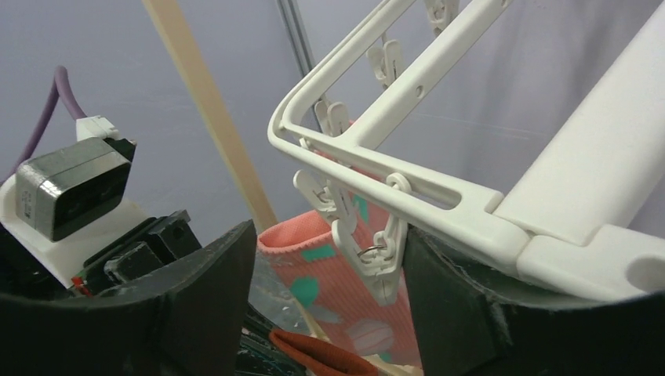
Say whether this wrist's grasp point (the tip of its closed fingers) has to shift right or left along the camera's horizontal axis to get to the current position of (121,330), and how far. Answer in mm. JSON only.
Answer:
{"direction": "left", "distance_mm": 31}

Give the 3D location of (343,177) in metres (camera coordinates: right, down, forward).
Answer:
(0.005, -0.005, 0.143)

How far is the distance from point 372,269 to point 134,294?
0.334 ft

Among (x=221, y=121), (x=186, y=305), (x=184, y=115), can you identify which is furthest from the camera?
(x=184, y=115)

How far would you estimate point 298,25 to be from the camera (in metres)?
0.724

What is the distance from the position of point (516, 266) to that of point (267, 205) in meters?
0.353

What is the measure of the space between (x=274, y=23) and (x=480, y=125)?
484mm

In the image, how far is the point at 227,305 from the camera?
0.105 m

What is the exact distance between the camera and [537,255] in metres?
0.079

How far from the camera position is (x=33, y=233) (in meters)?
0.166

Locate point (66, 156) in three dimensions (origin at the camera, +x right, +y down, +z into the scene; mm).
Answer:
(-128, -16, 162)

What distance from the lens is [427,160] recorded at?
643mm

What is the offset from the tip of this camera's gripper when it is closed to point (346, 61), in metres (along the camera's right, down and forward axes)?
(0.011, -0.099, 0.069)

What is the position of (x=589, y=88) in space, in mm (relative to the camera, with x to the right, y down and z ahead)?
(290, -114, 377)

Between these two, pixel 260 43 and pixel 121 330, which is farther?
pixel 260 43

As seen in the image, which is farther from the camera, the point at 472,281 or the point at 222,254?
the point at 222,254

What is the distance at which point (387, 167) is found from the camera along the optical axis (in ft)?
0.432

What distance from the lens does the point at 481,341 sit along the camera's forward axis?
0.068 metres

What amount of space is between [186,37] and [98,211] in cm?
20.2

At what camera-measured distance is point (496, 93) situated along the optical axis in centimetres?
46.8

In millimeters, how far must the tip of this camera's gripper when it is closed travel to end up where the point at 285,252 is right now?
99

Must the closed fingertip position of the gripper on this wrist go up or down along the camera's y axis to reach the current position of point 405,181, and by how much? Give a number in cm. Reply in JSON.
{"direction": "up", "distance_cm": 2.0}

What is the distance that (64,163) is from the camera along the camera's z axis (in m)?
0.160

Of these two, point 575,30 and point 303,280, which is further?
point 575,30

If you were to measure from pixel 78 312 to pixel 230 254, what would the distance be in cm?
6.3

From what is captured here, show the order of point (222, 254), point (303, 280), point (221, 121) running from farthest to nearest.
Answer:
point (221, 121)
point (303, 280)
point (222, 254)

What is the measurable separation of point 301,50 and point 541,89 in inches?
19.89
